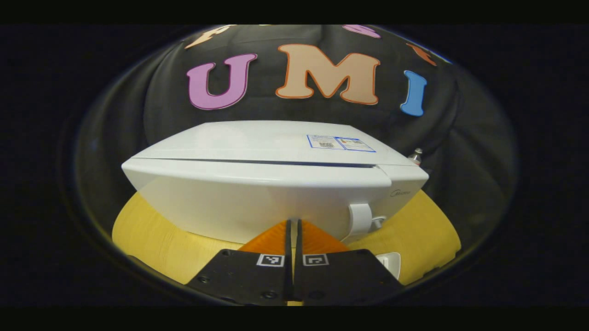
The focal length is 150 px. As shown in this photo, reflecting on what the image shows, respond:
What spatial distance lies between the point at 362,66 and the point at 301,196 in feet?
1.670

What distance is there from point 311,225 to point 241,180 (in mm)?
78

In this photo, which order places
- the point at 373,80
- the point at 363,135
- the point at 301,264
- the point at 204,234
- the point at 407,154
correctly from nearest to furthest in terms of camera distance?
1. the point at 301,264
2. the point at 204,234
3. the point at 363,135
4. the point at 373,80
5. the point at 407,154

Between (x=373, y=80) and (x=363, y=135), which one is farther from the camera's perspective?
(x=373, y=80)

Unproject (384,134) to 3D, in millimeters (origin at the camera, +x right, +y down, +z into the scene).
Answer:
(357, -150, 487)

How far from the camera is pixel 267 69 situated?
35.3 cm

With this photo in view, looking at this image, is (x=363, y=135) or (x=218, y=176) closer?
(x=218, y=176)

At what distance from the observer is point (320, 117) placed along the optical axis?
46.1 centimetres

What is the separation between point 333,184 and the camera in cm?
11.2

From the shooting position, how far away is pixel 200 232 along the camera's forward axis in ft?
0.669

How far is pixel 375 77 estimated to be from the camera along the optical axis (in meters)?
0.353

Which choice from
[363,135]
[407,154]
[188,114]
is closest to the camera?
[363,135]

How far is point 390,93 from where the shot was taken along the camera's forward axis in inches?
14.85

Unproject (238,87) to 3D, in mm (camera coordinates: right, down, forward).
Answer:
(-184, -305, 391)

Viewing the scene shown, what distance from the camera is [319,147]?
0.565ft

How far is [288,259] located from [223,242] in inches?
9.98

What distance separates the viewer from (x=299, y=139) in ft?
0.649

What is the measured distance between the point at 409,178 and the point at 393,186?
0.024m

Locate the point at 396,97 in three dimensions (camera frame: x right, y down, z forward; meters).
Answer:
(0.376, -0.296, 0.379)

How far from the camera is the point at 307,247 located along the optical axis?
0.091 metres

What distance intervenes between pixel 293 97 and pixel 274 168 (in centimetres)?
39.0

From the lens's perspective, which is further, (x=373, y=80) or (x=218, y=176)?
(x=373, y=80)

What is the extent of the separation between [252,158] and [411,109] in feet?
2.020
